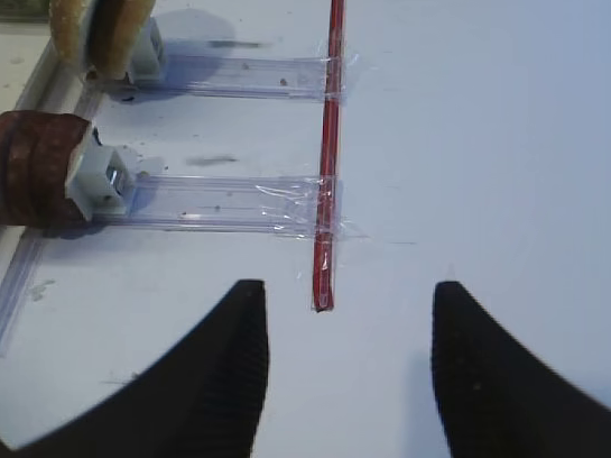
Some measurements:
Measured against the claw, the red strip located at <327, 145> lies left.
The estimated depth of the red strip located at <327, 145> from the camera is 36 cm.
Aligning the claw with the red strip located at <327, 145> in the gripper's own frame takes 1 cm to the left and 4 cm down.
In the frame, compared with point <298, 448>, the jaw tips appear higher.
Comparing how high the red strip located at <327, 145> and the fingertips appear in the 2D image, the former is higher.
